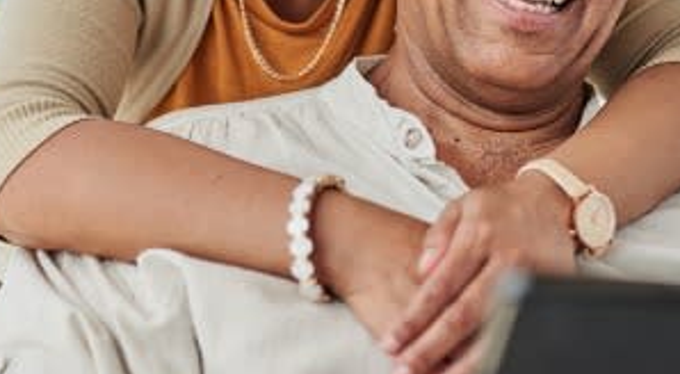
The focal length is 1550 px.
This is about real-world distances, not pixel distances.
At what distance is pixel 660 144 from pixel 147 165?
1.79ft

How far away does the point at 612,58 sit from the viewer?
2055 mm

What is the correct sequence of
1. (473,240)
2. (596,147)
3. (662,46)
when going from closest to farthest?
(473,240), (596,147), (662,46)

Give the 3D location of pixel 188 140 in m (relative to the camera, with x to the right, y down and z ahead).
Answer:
(-0.16, -0.05, 1.59)

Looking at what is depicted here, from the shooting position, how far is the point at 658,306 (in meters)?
0.91

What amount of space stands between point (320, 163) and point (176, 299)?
0.93ft

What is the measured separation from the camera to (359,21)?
2062 millimetres

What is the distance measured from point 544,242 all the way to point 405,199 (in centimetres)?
31

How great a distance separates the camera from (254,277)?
1.47 m

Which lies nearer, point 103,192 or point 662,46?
point 103,192

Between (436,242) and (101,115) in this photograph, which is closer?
(436,242)

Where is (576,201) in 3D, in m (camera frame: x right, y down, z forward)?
(0.23, 0.01, 1.50)

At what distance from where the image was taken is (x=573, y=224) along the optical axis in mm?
1491

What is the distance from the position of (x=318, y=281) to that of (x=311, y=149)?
0.31 m

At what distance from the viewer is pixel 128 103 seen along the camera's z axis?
208 cm

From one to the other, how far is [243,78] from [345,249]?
28.4 inches

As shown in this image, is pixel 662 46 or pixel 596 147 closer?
pixel 596 147

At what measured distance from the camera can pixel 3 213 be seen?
1.59m

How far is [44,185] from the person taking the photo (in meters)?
1.53

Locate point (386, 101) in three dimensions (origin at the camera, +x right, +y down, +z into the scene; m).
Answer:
(0.05, -0.10, 1.80)

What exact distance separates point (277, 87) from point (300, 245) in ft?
2.26

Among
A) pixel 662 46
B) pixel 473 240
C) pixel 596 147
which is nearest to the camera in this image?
pixel 473 240

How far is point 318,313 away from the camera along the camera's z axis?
1.45 m
